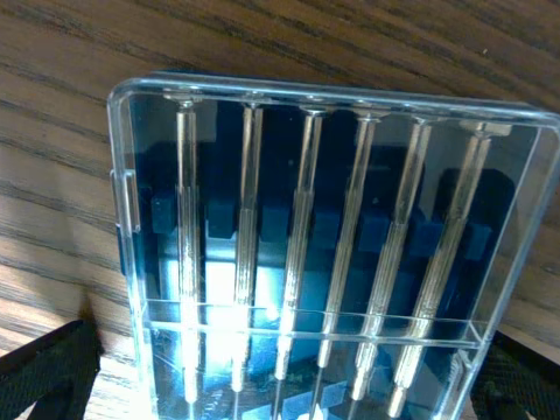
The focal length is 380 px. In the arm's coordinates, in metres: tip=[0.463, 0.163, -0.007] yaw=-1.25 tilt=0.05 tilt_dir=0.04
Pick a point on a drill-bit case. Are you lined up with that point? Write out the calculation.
Drill-bit case: pixel (331, 205)
Going straight down, the gripper lands at: (278, 344)
Error right in the image ≈ 0.010 m
Error up in the image ≈ 0.042 m
Image right, in the arm's axes = (cos(yaw), sin(yaw)) = (cos(-1.25), sin(-1.25)) = (0.315, -0.949)
Image up, in the arm's axes = (-sin(yaw), cos(yaw)) = (0.949, 0.315)
Move = error right × image right + error up × image up = 0.010 × (0.315, -0.949) + 0.042 × (0.949, 0.315) = (0.043, 0.004) m
Goal = tip + move = (0.463, 0.163) + (0.043, 0.004) = (0.506, 0.167) m
Distance to move = √(0.043² + 0.004²) = 0.043 m
Lined up (within 0.02 m)? 0.043 ≥ 0.02, so no
